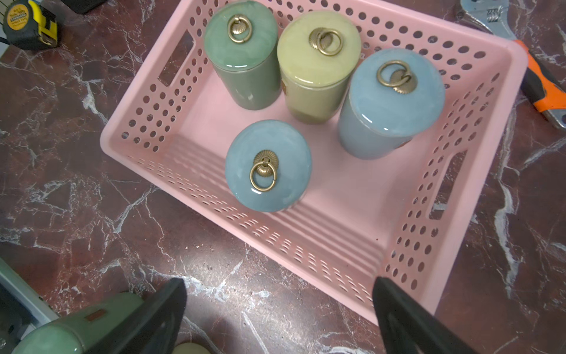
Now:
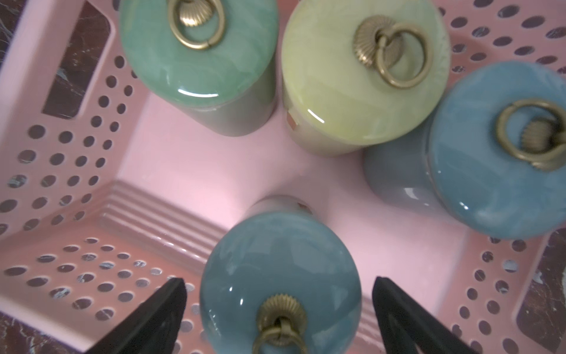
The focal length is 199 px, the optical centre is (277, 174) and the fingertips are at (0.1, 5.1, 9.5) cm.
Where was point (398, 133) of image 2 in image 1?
[334, 81]
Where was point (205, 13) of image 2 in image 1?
[243, 28]
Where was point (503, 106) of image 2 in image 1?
[381, 66]
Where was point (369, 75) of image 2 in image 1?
[316, 52]
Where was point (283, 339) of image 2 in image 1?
[265, 168]
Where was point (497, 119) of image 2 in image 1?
[377, 72]
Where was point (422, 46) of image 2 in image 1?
[339, 38]
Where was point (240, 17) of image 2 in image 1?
[258, 31]
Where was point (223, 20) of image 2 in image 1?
[251, 31]
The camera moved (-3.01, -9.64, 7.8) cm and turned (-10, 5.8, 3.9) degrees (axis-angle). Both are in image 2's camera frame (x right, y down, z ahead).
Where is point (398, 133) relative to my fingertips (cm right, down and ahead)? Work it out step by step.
Match in image 1: (334, 81)
Lens distortion: small, but non-square pixels can throw off triangulation
Depth by eye ≈ 9.3 cm
Right of the camera = (x - centre x) × depth / focal length = (398 - 277) × 9.3 / 199 = 5.7 cm
Down from the camera = (y - centre y) × depth / focal length = (133 - 174) × 9.3 / 199 = -1.9 cm
Offset = (right, down, depth) - fingertips = (5.7, -1.9, 9.3) - (0.1, 5.1, 9.5) = (5.6, -7.0, -0.2) cm
Is that point where the fingertips would close? no
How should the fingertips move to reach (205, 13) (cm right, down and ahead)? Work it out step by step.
Match in image 1: (243, 28)
Lens distortion: small, but non-square pixels can throw off triangulation
Depth by eye ≈ 8.7 cm
Right of the camera ≈ -3.2 cm
Down from the camera ≈ -6.5 cm
Offset = (right, down, depth) - fingertips = (-3.2, -6.5, 8.7) - (0.1, 5.1, 9.5) = (-3.3, -11.6, -0.8) cm
Is that point where the fingertips would close? no
